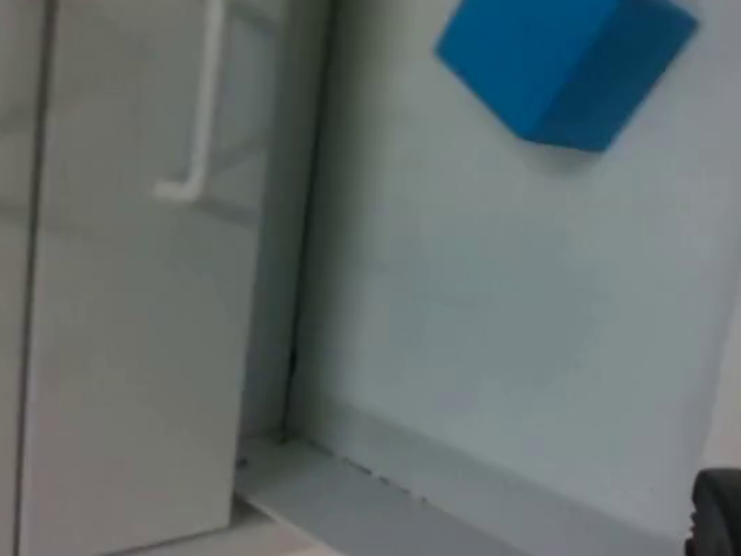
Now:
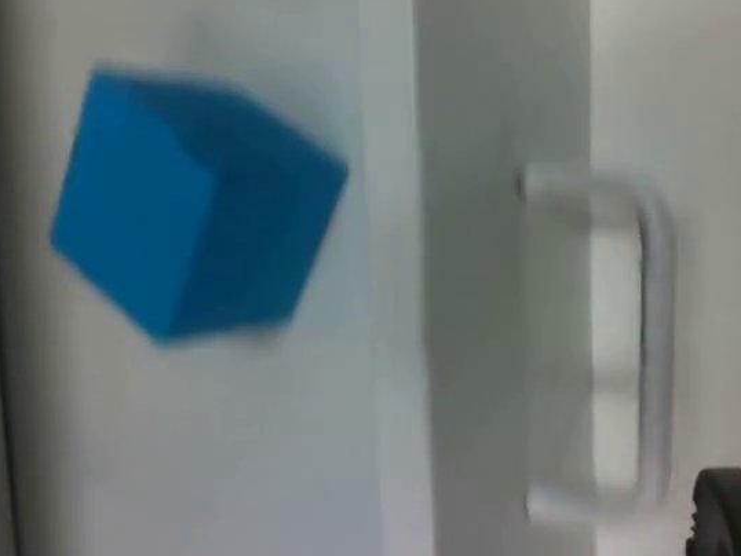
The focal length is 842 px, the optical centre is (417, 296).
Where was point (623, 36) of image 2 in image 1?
out of view
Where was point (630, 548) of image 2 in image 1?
out of view
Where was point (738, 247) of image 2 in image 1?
out of view
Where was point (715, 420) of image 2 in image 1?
out of view
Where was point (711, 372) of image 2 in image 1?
out of view
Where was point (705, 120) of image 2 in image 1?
out of view
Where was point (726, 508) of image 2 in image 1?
on the gripper
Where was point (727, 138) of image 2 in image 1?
out of view
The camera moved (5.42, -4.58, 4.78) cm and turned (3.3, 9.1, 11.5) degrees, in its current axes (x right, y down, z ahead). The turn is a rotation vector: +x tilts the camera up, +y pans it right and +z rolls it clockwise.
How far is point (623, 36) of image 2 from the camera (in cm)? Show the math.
Match in image 1: out of view, so can't triangulate
Estimated depth: about 19.1 cm
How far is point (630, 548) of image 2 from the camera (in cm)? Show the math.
Match in image 1: out of view, so can't triangulate
Estimated depth: about 20.3 cm
